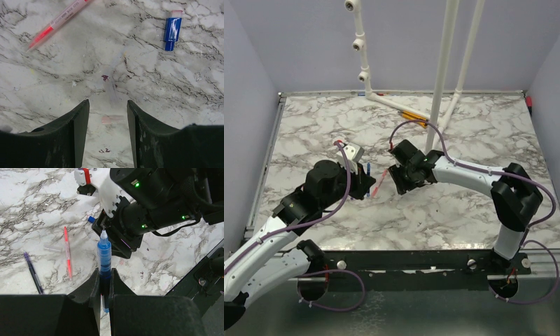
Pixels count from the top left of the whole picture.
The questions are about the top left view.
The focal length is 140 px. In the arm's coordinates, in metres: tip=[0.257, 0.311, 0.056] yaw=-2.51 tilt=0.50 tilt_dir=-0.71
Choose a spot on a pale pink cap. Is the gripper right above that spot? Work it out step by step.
Pale pink cap: pixel (112, 120)
Spot straight below the gripper: (112, 88)
Error right in the picture ≈ -0.001 m
Error up in the picture ≈ -0.054 m
Picture right, in the arm's axes = (cos(yaw), sin(yaw)) = (cos(-2.51), sin(-2.51)) = (-0.807, -0.590)
Picture up, in the arm's axes = (-sin(yaw), cos(yaw)) = (0.590, -0.807)
Move = error right × picture right + error up × picture up = -0.001 × (-0.807, -0.590) + (-0.054) × (0.590, -0.807) = (-0.031, 0.044) m
Target = tip + move = (0.257, 0.311) + (-0.031, 0.044) = (0.226, 0.355) m
Length of the move = √((-0.031)² + 0.044²) = 0.054 m
Lined up (within 0.02 m)? 0.054 ≥ 0.02, so no
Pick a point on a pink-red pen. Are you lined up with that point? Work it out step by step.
Pink-red pen: pixel (59, 19)
Spot straight below the gripper: (112, 88)
Error right in the picture ≈ -0.058 m
Error up in the picture ≈ 0.086 m
Picture right, in the arm's axes = (cos(yaw), sin(yaw)) = (cos(-2.51), sin(-2.51)) = (-0.807, -0.590)
Picture up, in the arm's axes = (-sin(yaw), cos(yaw)) = (0.590, -0.807)
Move = error right × picture right + error up × picture up = -0.058 × (-0.807, -0.590) + 0.086 × (0.590, -0.807) = (0.098, -0.035) m
Target = tip + move = (0.257, 0.311) + (0.098, -0.035) = (0.355, 0.276) m
Length of the move = √(0.098² + (-0.035)²) = 0.104 m
Lined up (within 0.02 m)? 0.104 ≥ 0.02, so no
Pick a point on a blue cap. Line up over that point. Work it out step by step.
Blue cap: pixel (172, 29)
Spot straight below the gripper: (112, 88)
Error right in the picture ≈ 0.065 m
Error up in the picture ≈ 0.072 m
Picture right, in the arm's axes = (cos(yaw), sin(yaw)) = (cos(-2.51), sin(-2.51)) = (-0.807, -0.590)
Picture up, in the arm's axes = (-sin(yaw), cos(yaw)) = (0.590, -0.807)
Move = error right × picture right + error up × picture up = 0.065 × (-0.807, -0.590) + 0.072 × (0.590, -0.807) = (-0.010, -0.096) m
Target = tip + move = (0.257, 0.311) + (-0.010, -0.096) = (0.247, 0.215) m
Length of the move = √((-0.010)² + (-0.096)²) = 0.097 m
Lined up before the move (within 0.02 m)? 0.097 ≥ 0.02, so no
